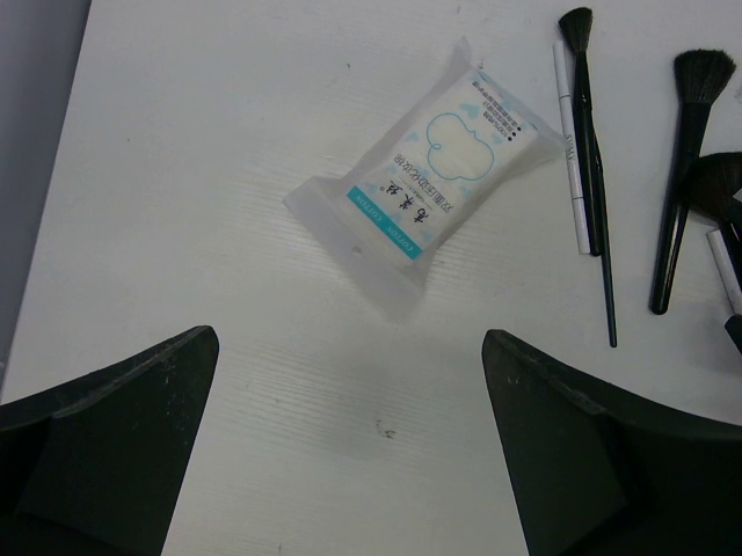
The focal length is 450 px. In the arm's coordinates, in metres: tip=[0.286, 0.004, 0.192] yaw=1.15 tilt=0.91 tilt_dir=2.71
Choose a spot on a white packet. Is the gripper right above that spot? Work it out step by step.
White packet: pixel (431, 197)
Going straight down, the gripper lands at: (353, 315)
Error right in the image ≈ 0.049 m
Error up in the image ≈ 0.077 m
Image right, in the arm's axes = (cos(yaw), sin(yaw)) = (cos(1.15), sin(1.15)) = (0.408, 0.913)
Image up, in the arm's axes = (-sin(yaw), cos(yaw)) = (-0.913, 0.408)
Move = error right × image right + error up × image up = 0.049 × (0.408, 0.913) + 0.077 × (-0.913, 0.408) = (-0.050, 0.076) m
New position = tip + move = (0.286, 0.004) + (-0.050, 0.076) = (0.236, 0.080) m
Length of the move = √((-0.050)² + 0.076²) = 0.091 m
Lined up (within 0.02 m)? 0.091 ≥ 0.02, so no
